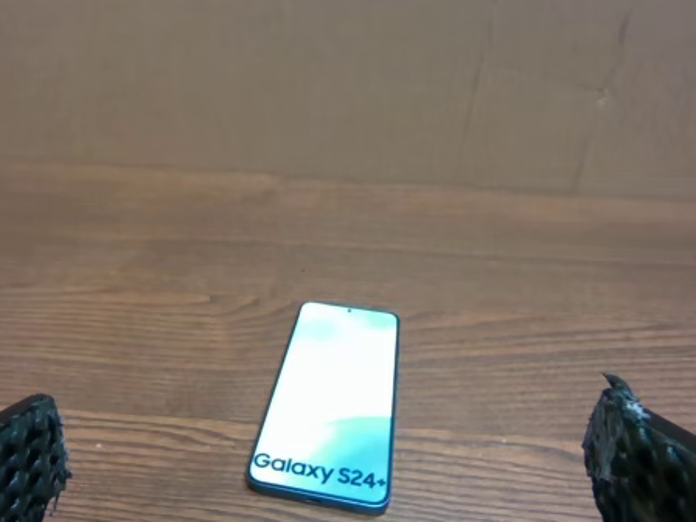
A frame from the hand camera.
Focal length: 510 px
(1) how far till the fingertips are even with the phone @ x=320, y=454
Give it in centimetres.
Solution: 12.4 cm.
